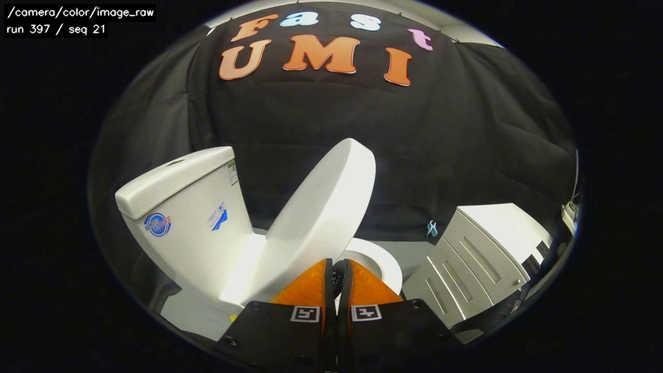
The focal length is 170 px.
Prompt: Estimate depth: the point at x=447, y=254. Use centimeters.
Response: 47 centimeters.

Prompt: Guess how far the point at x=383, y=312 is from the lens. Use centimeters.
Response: 6 centimeters.

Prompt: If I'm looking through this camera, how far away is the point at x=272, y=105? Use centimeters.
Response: 75 centimeters.

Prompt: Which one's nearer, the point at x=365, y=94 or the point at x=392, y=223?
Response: The point at x=365, y=94.

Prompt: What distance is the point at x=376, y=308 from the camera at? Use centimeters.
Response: 7 centimeters.

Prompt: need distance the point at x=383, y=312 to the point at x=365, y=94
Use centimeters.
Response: 97 centimeters.

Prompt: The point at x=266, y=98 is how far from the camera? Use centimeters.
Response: 72 centimeters.

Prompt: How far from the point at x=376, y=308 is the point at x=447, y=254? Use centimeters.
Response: 58 centimeters.

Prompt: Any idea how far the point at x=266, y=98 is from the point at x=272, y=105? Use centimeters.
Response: 7 centimeters.

